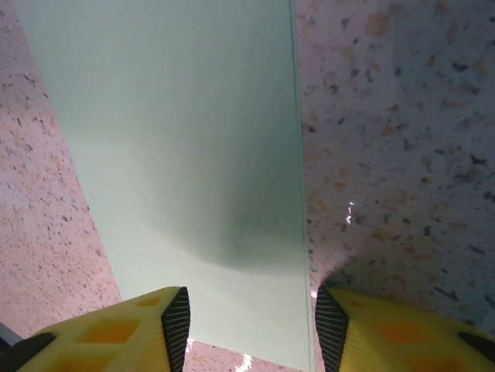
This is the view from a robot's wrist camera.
<question>The paper at 186,139 within 80 mm of the fingers' ends? Yes or no?</question>
<answer>Yes</answer>
